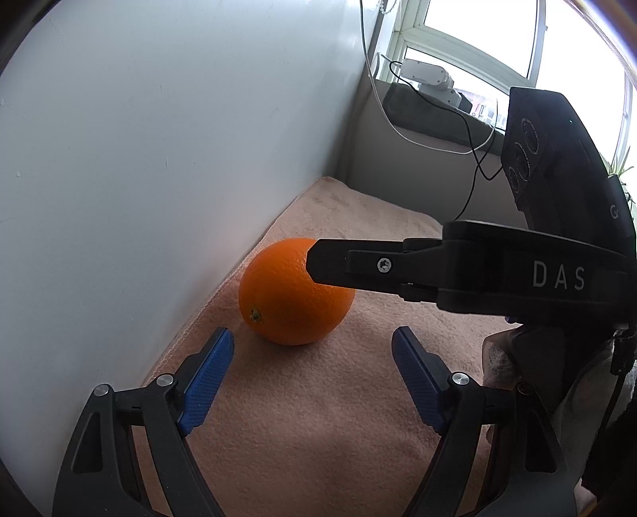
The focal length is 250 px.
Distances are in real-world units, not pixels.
If I drew a straight line from the point at (199, 454) to the point at (331, 263), how long would it be? Reply in plain English.
=> Straight line: 11.4 centimetres.
If I drew a straight line from the point at (229, 405) to the point at (509, 166), how long would it be? Reply in plain English.
=> Straight line: 18.5 centimetres.
If I drew a straight line from the point at (365, 266) to the point at (137, 187), how long would it be? Reply in plain English.
=> Straight line: 8.4 centimetres.
Please report the distance between the lens and the point at (331, 263). Reply in plain English.
=> About 9.7 centimetres from the camera.
how far away is the point at (365, 266) from the camera in this shot
Reply in plain English.
=> That's 7.8 centimetres.
Depth reading at the point at (509, 166)? Reply in plain English.
=> It's about 8.1 centimetres away.
